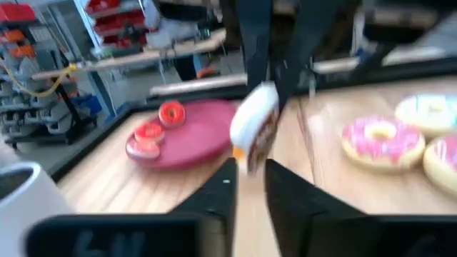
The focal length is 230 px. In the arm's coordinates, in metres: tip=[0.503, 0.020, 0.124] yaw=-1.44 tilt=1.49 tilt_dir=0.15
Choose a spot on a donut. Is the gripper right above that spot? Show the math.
Donut: pixel (255, 135)
Spot straight below the gripper: (251, 171)
Gap right in the image ≈ 0.004 m
Gap up in the image ≈ 0.007 m
Image right, in the arm's axes = (cos(yaw), sin(yaw)) = (cos(-1.44), sin(-1.44)) = (0.130, -0.991)
Image up, in the arm's axes = (-sin(yaw), cos(yaw)) = (0.991, 0.130)
Move = gap right * image right + gap up * image up = 0.004 * (0.130, -0.991) + 0.007 * (0.991, 0.130) = (0.007, -0.003) m
New position = tip + move = (0.503, 0.020) + (0.007, -0.003) = (0.510, 0.017) m
Distance to move = sqrt(0.007^2 + (-0.003)^2) = 0.008 m
Lined up (within 0.02 m)? 0.008 < 0.02, so yes
